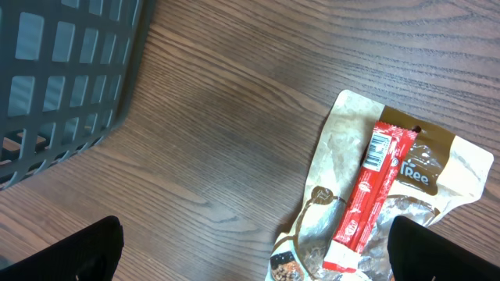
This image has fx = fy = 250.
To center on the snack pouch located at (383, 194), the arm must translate right.
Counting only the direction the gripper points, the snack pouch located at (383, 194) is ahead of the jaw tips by 11.3 centimetres.
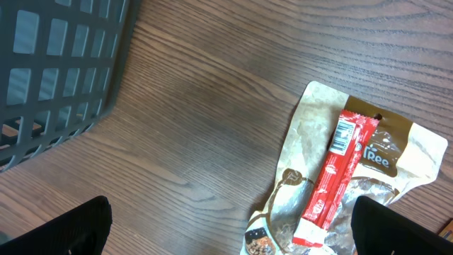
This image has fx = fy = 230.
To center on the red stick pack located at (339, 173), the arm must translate right.
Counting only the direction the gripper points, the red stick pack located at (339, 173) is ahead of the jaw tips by 11.4 centimetres.
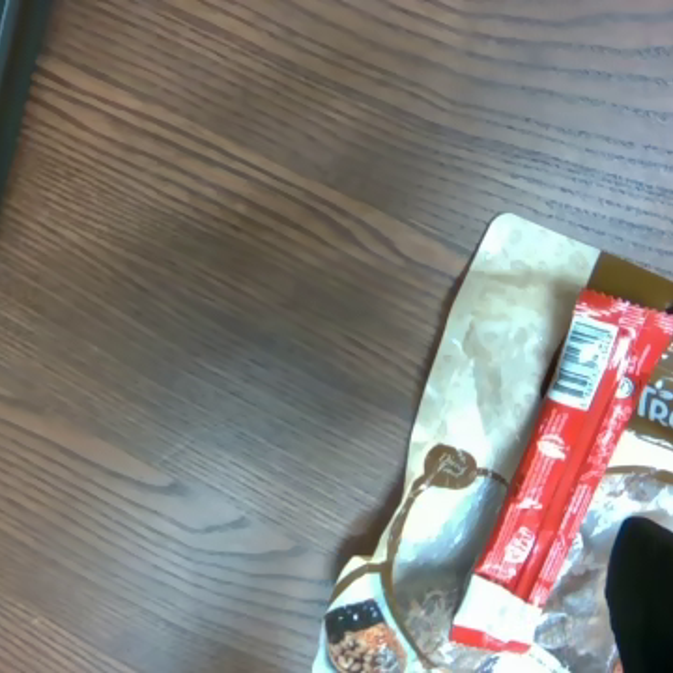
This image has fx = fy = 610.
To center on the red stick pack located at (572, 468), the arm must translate right.
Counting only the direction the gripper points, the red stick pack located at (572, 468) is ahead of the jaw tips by 11.4 centimetres.
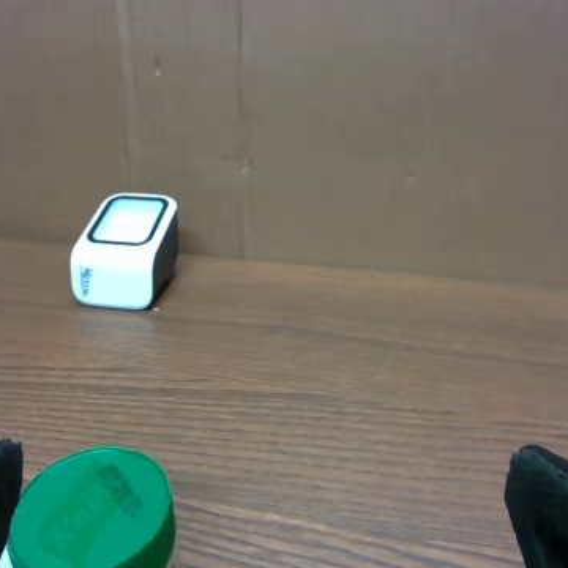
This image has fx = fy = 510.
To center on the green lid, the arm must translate left.
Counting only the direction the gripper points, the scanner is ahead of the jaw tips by 40.7 centimetres.
